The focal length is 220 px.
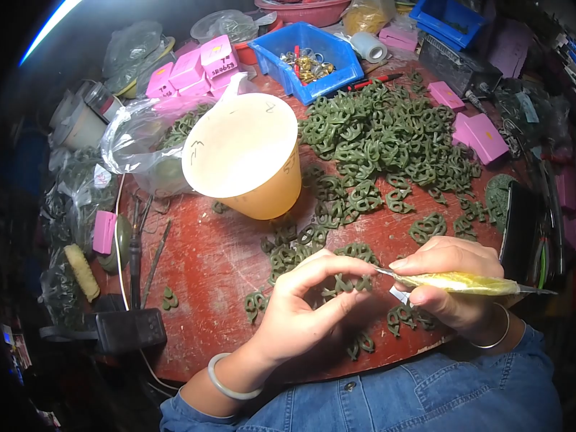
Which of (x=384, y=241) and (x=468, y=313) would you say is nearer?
(x=468, y=313)

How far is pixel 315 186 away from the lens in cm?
28.5

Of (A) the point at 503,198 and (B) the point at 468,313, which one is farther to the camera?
(A) the point at 503,198

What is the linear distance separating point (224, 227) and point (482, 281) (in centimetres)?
29.9

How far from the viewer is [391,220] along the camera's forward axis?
10.39 inches

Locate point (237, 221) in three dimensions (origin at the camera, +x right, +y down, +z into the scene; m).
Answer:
(-0.069, 0.006, 0.302)

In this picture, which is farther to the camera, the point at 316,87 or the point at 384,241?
the point at 316,87

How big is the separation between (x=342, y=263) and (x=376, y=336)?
0.135 meters

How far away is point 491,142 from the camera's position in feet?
0.725

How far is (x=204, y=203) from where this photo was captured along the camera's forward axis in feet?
1.047

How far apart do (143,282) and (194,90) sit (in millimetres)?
323

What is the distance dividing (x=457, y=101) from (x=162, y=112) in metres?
0.502

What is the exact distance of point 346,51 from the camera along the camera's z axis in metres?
0.276

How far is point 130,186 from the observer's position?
0.371 meters

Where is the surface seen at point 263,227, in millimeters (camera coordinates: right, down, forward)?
(-33, 15, 293)

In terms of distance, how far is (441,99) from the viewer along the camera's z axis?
11.14 inches

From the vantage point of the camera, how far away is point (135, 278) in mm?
293

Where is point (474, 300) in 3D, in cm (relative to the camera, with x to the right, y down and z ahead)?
(14.4, 6.7, 11.9)

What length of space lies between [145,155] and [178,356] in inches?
11.41

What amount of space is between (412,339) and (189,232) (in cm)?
34.6

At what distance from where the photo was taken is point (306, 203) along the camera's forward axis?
29.4cm
